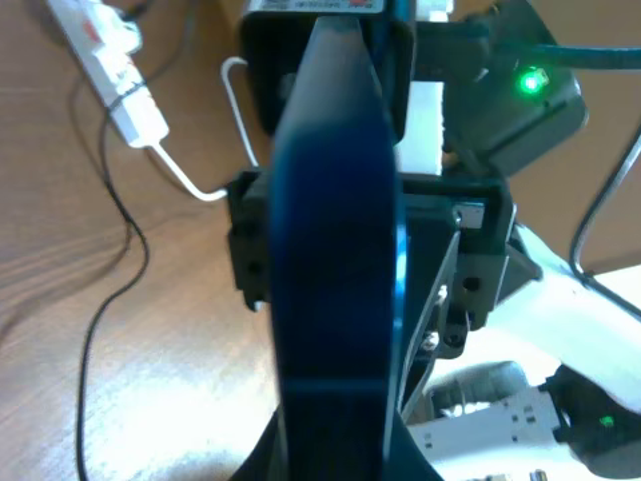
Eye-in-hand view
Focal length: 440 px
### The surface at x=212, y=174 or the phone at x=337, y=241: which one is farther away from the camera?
surface at x=212, y=174

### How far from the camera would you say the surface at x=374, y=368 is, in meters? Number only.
0.047

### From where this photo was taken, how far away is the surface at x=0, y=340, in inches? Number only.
13.1

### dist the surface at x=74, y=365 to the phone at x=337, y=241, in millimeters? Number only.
405

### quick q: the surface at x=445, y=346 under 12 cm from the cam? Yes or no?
No.

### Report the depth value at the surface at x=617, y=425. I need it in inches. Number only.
12.7

